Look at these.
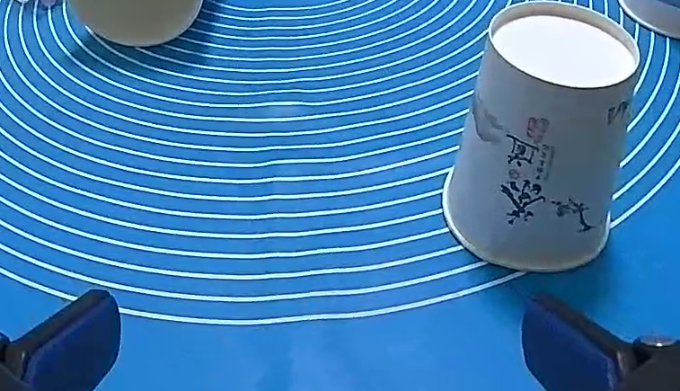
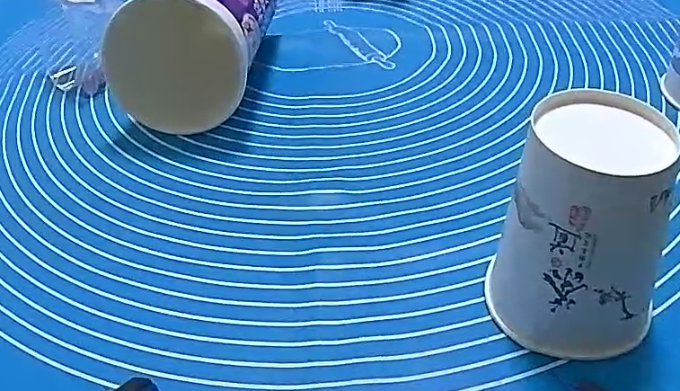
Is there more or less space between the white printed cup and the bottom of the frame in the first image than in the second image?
More
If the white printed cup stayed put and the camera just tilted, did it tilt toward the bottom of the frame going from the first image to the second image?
No
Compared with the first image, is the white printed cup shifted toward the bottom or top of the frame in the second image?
Bottom
